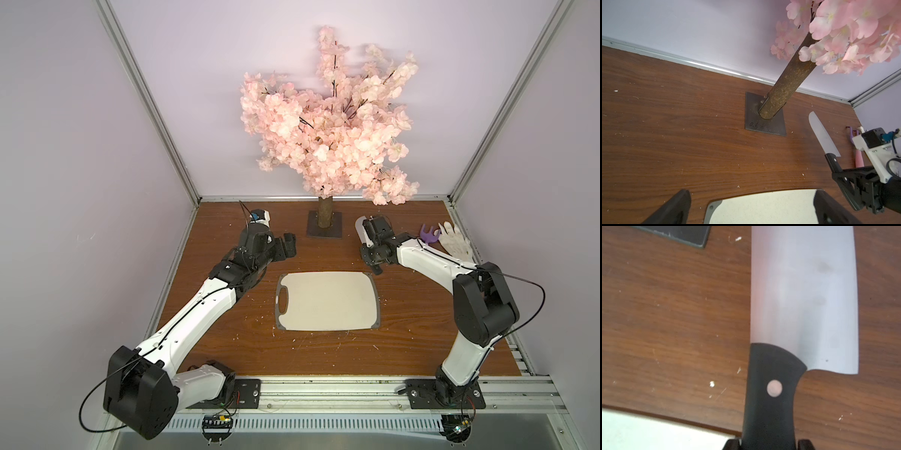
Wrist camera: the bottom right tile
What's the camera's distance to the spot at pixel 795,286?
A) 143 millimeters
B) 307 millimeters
A)

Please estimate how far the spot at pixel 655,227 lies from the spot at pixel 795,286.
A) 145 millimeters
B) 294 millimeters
A)

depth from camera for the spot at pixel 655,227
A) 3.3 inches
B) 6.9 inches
B)

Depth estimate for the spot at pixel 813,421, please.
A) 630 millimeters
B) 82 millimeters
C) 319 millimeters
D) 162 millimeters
D)

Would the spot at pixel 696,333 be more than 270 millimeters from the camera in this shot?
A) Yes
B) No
B)

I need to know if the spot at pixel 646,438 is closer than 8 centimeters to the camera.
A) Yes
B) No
B)

